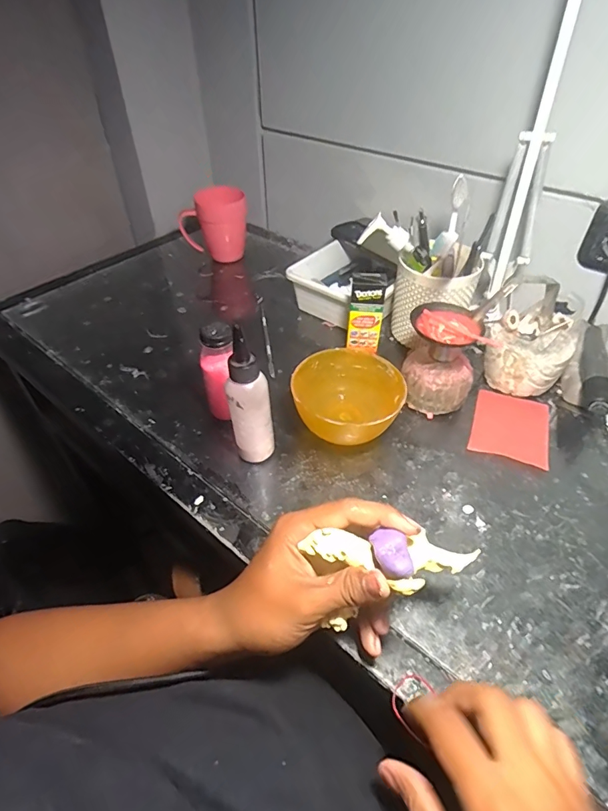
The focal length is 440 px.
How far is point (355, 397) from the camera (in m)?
0.425
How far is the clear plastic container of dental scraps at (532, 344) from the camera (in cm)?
49.4
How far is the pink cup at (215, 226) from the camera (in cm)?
70.7
